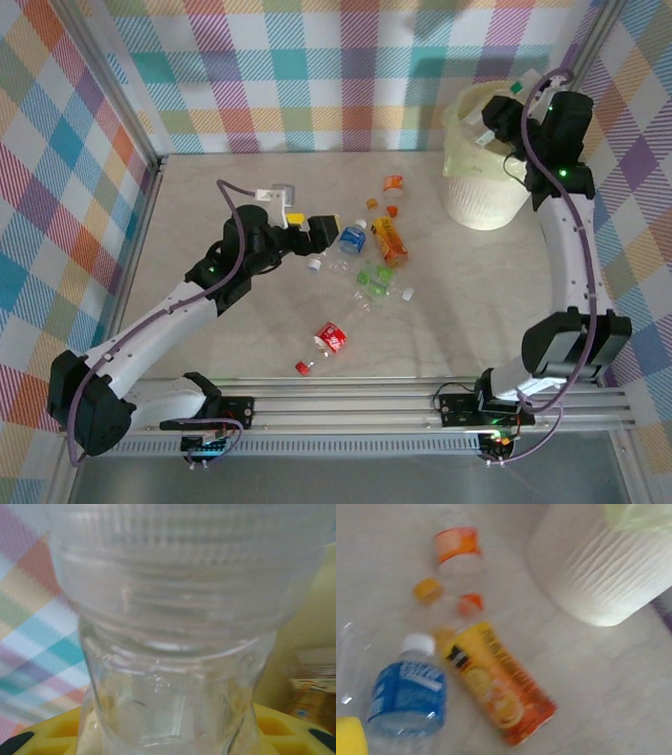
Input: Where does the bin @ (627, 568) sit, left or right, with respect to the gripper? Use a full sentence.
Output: To grasp the bin @ (627, 568), the jaws have to slide right.
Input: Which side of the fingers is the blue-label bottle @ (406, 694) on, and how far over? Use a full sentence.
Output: Measured left/right from the fingertips, the blue-label bottle @ (406, 694) sits 4.5 inches left.
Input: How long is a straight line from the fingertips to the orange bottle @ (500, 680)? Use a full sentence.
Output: The gap between the jaw tips and the orange bottle @ (500, 680) is about 11.1 inches.
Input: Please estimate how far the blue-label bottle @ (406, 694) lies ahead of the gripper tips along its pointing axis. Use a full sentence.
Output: Measured along the approach axis, the fingertips are short of the blue-label bottle @ (406, 694) by 6.6 inches.
